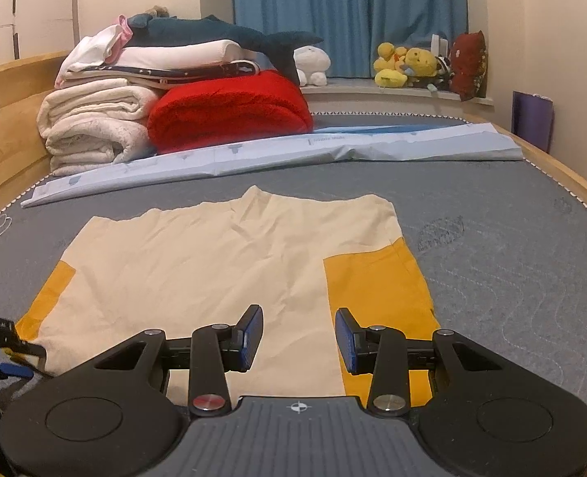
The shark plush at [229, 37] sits 100.4 centimeters from the camera.
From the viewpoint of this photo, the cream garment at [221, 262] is 38.8 centimeters away.
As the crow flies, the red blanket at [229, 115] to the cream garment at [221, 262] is 73.8 centimeters.
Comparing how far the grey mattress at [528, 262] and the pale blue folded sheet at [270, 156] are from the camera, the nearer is the grey mattress.
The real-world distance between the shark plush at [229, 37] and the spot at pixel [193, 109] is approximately 36.4 centimeters.
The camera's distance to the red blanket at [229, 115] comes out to 96.3 centimeters.
